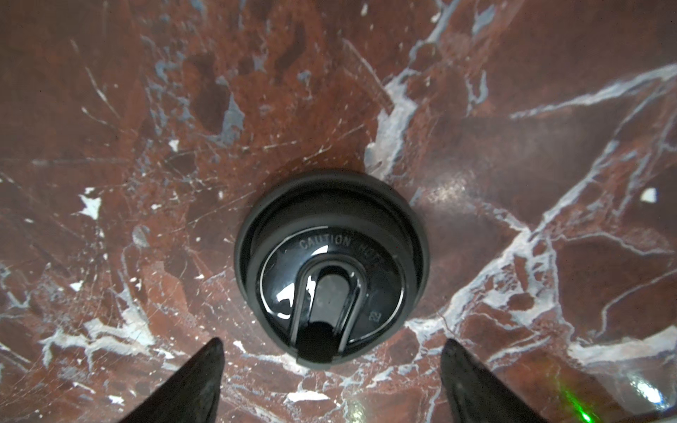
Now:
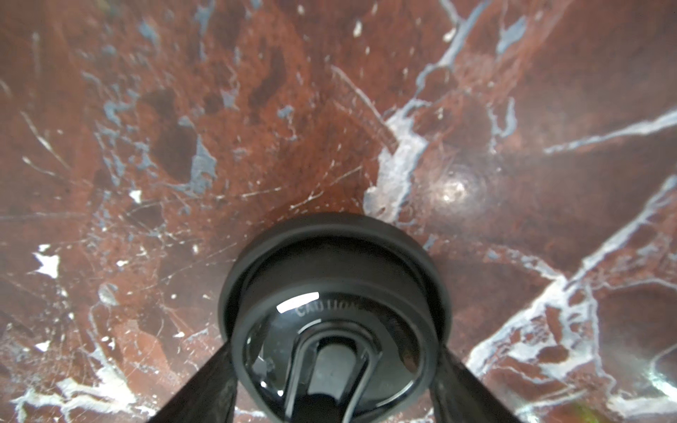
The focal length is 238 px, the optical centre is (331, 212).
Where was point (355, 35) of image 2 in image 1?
[363, 14]
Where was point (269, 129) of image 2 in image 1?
[289, 90]
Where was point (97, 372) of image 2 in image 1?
[123, 313]
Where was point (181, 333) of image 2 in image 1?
[201, 275]
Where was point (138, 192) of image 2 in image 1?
[176, 142]
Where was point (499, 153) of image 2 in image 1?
[474, 117]
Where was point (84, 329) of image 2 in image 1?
[115, 270]
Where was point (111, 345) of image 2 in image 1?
[138, 286]
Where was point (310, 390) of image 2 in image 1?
[311, 318]
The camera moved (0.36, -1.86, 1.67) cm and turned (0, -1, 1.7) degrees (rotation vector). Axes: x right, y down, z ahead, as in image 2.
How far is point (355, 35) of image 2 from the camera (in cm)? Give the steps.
Match in image 1: (363, 14)
Lens distortion: small, but non-square pixels can throw off triangulation
Depth ≈ 6.2 cm
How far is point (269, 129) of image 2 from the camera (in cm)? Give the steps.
Match in image 1: (289, 90)
Lens distortion: small, but non-square pixels can throw off triangulation
Depth ≈ 7.2 cm
